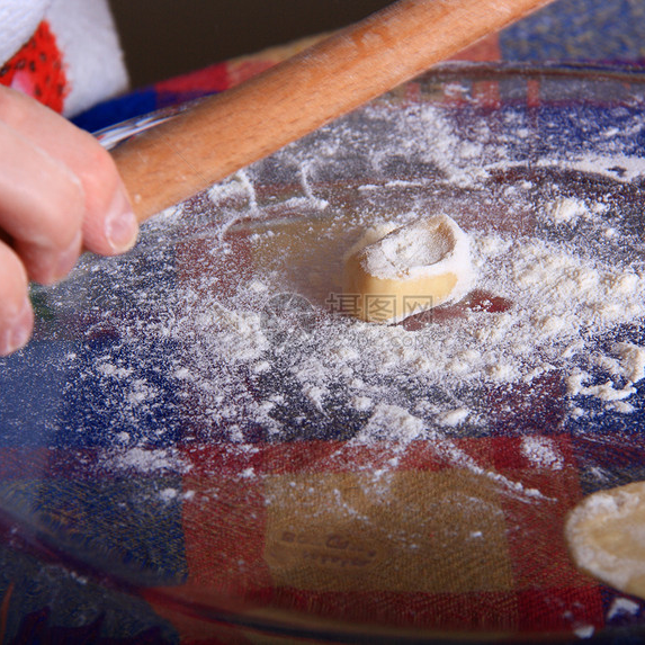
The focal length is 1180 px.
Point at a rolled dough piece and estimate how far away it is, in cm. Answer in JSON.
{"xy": [409, 270], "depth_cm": 25.0}
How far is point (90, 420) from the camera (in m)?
0.238
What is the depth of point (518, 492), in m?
0.221
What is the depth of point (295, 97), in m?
0.225
